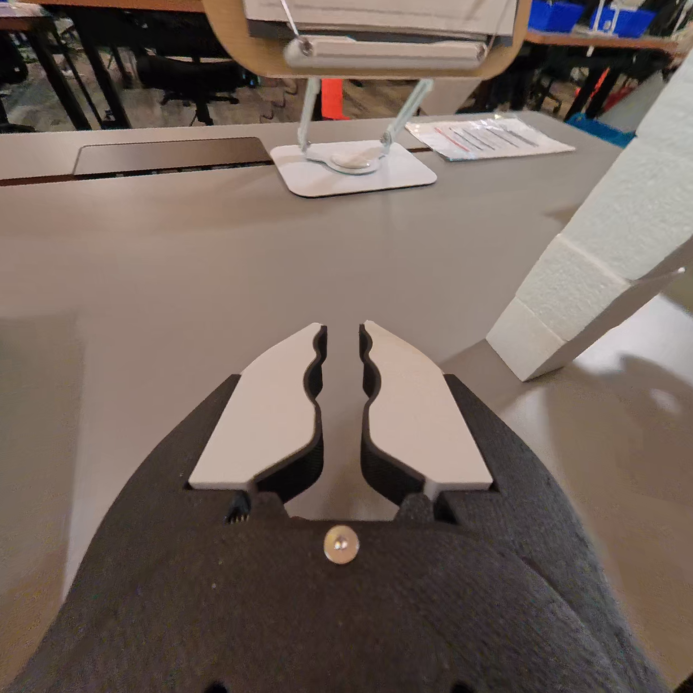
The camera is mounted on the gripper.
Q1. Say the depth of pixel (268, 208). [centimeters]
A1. 35.7

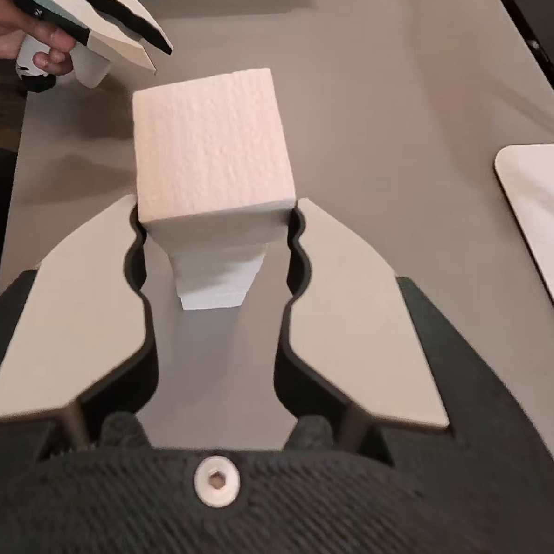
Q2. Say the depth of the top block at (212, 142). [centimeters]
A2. 11.4

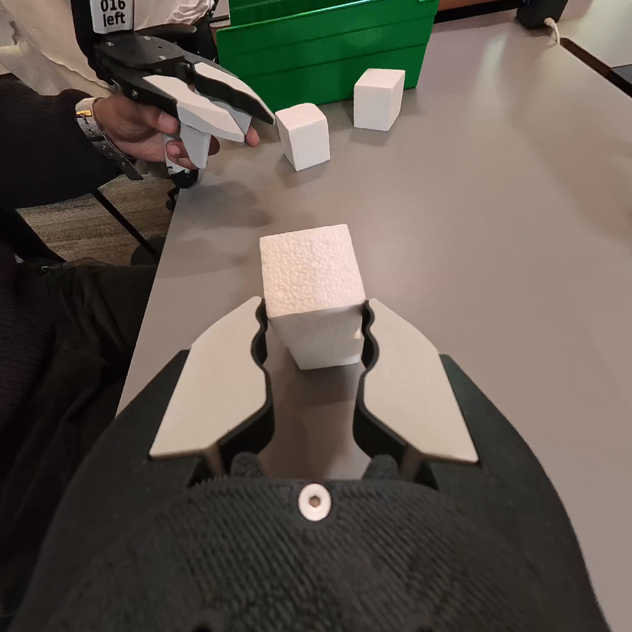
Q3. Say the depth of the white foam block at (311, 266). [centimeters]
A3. 13.7

